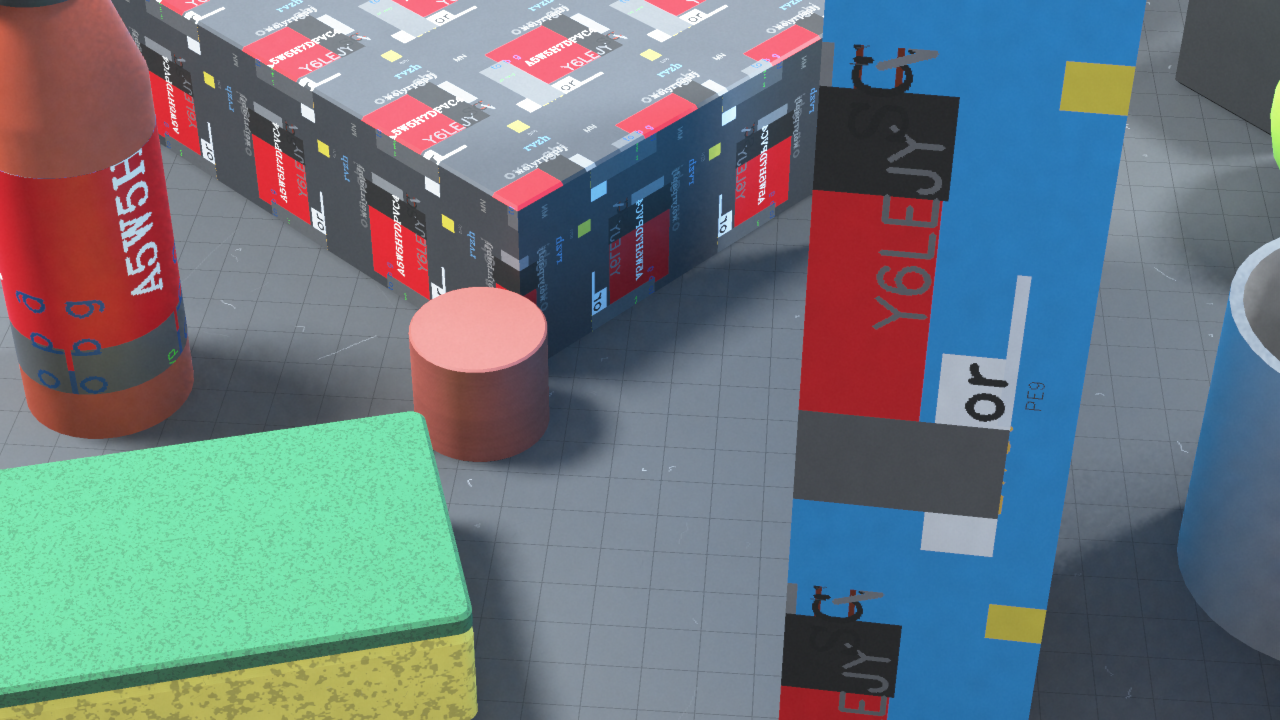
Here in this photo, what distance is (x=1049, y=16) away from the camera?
39.5 centimetres

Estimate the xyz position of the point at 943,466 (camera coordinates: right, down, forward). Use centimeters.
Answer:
(6.1, 2.1, 46.1)

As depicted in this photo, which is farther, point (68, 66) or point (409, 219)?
point (409, 219)

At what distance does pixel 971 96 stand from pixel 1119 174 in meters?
0.30

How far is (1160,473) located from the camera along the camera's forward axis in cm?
58.9

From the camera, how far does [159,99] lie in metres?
0.69

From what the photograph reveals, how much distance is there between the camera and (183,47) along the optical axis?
66.6 centimetres

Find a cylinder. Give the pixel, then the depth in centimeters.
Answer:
[480,373], 57.1 centimeters

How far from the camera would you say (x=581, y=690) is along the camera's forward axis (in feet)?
1.74

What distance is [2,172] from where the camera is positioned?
0.55 m

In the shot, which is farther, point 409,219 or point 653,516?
point 409,219

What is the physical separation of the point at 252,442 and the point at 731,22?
199mm

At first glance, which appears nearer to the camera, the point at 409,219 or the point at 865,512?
the point at 865,512

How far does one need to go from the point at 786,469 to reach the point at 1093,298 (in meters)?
0.17

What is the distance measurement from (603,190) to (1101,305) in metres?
0.15

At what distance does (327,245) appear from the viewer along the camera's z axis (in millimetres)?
659

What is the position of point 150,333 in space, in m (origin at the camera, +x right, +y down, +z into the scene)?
(-0.124, -0.007, 0.584)

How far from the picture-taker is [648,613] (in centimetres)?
54.8
